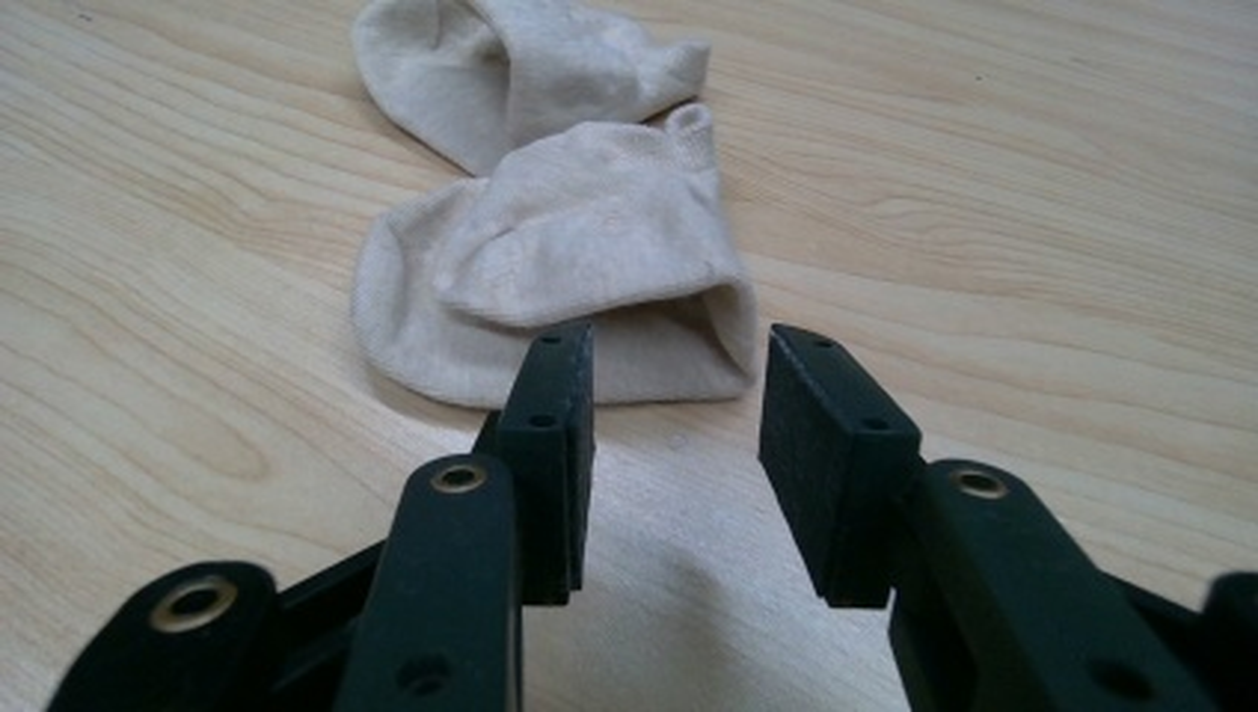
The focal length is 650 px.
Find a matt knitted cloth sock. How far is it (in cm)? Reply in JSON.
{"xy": [583, 235], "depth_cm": 14.7}
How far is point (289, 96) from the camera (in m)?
0.21
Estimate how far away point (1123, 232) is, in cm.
19.9
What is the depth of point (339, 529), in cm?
12.5
